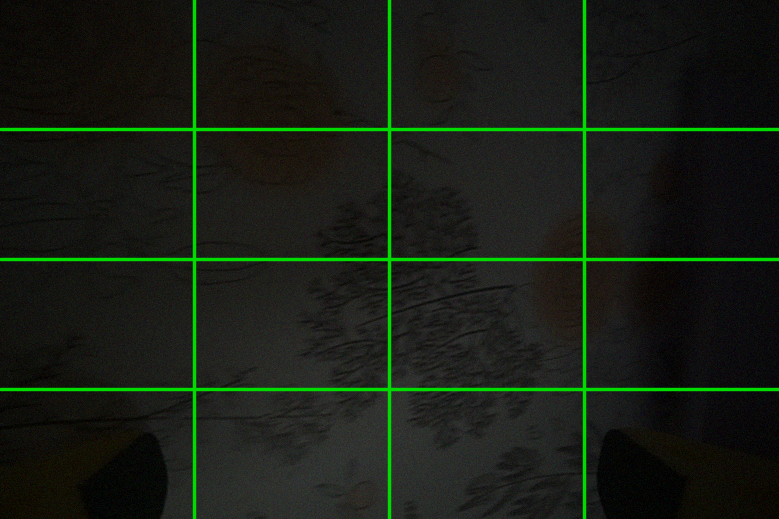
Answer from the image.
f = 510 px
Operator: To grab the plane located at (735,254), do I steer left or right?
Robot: Right
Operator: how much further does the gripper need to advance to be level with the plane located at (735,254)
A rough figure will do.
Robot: About 4 inches
